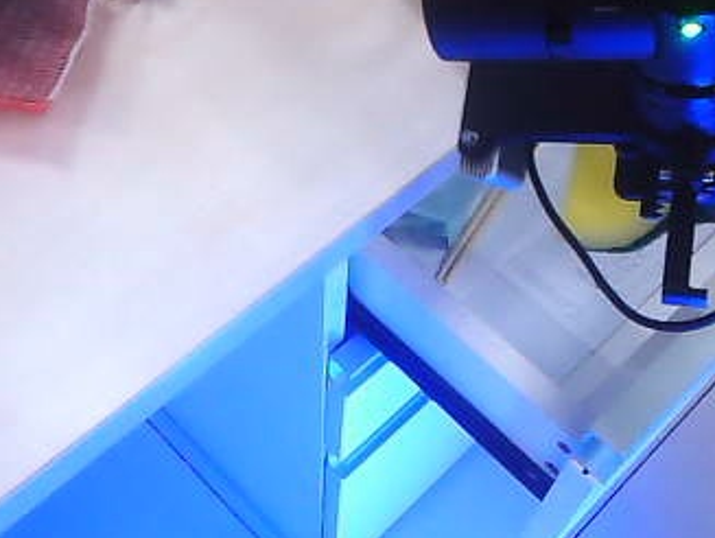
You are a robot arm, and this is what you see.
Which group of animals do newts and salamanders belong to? Amphibians
Give the 3D distance separating the point at column 99, row 1 and the pulled-out drawer near column 510, row 379. 306 mm
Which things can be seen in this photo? Pale countertop, open drawer, black gripper, cable, yellow object, reddish item
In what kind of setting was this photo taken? The setting is a pale countertop with cabinetry below it, lit with a strong blue tint.
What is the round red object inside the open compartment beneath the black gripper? The rounded object there is yellow rather than red, and its exact identity is unclear.
